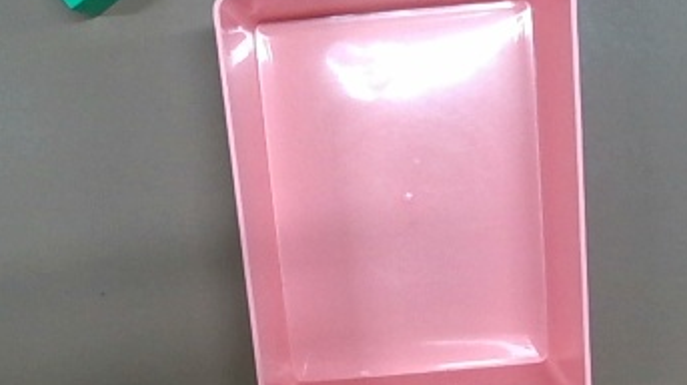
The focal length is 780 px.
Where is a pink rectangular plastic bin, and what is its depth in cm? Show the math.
Pixel: (403, 107)
Edges: (242, 217), (581, 187)
Size in pixels = sqrt((581 - 242)^2 + (217 - 187)^2) = 340 px
Actual size: about 24.7 cm
Distance from the camera = focal length * actual size / size in pixels = 780 * 24.7 / 340 = 56.7 cm
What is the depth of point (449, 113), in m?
0.62
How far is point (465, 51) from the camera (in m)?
0.61
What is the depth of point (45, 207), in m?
0.64
